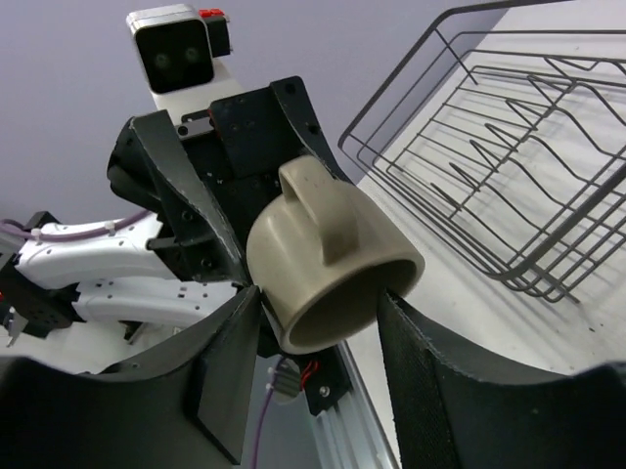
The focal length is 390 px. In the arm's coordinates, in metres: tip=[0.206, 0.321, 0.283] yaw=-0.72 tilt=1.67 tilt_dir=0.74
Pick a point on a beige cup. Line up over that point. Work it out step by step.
Beige cup: at (325, 249)
Going straight down, the gripper lands at: (317, 286)
Gap right in the picture ≈ 0.017 m
Gap up in the picture ≈ -0.001 m
Picture right, in the arm's axes = (cos(yaw), sin(yaw)) = (cos(-0.72), sin(-0.72)) = (0.752, -0.659)
Picture up, in the arm's axes = (-sin(yaw), cos(yaw)) = (0.659, 0.752)
Move = gap right × picture right + gap up × picture up = 0.017 × (0.752, -0.659) + (-0.001) × (0.659, 0.752) = (0.012, -0.012) m
New position = tip + move = (0.206, 0.321) + (0.012, -0.012) = (0.218, 0.309) m
Length of the move = √(0.012² + (-0.012)²) = 0.017 m
Already lined up (within 0.02 m)? 0.017 < 0.02, so yes
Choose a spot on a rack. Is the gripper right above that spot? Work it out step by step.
Rack: at (505, 158)
Going straight down, the gripper lands at: (317, 286)
Gap right in the picture ≈ 0.064 m
Gap up in the picture ≈ 0.320 m
Picture right, in the arm's axes = (cos(yaw), sin(yaw)) = (cos(-0.72), sin(-0.72)) = (0.752, -0.659)
Picture up, in the arm's axes = (-sin(yaw), cos(yaw)) = (0.659, 0.752)
Move = gap right × picture right + gap up × picture up = 0.064 × (0.752, -0.659) + 0.320 × (0.659, 0.752) = (0.259, 0.198) m
New position = tip + move = (0.206, 0.321) + (0.259, 0.198) = (0.465, 0.519) m
Length of the move = √(0.259² + 0.198²) = 0.326 m
Lined up (within 0.02 m)? 0.326 ≥ 0.02, so no
